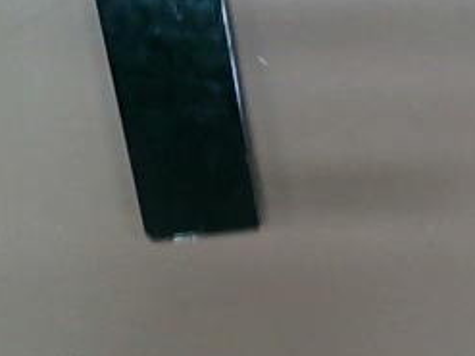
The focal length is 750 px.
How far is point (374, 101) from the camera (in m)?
0.449
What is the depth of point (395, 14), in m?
0.433
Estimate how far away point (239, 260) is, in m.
0.481
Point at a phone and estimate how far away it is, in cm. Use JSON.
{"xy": [166, 24], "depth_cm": 42.5}
